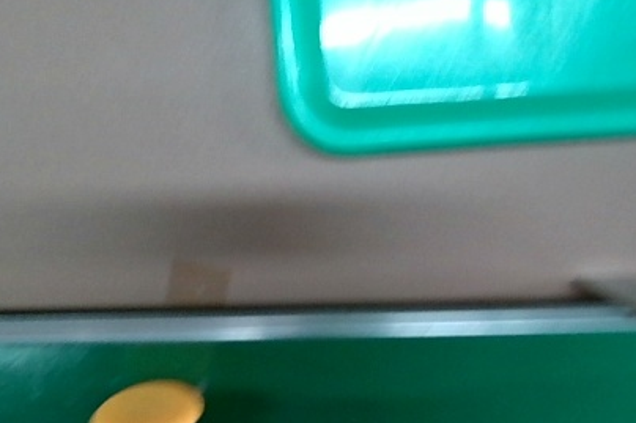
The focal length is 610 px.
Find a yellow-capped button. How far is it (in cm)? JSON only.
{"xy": [147, 415], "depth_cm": 22.6}
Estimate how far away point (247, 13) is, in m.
0.269
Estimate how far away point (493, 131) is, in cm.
26.7
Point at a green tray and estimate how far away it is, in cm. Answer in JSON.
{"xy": [622, 25], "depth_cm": 27.8}
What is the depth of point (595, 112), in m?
0.272
